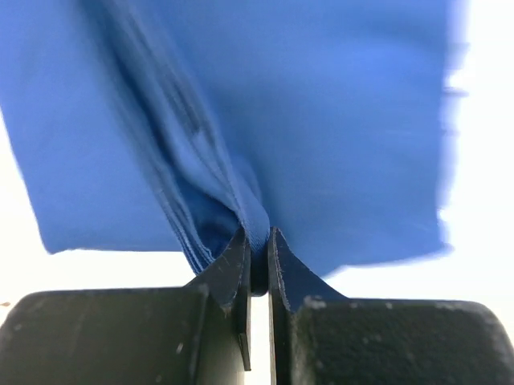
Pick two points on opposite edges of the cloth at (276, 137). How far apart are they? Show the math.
True size ~ 30.9 cm
Edges: (10, 137), (442, 137)
Size in the image = 442 - 10 = 432 px
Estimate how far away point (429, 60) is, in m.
0.189
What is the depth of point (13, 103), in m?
0.226
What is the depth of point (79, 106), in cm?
22.3
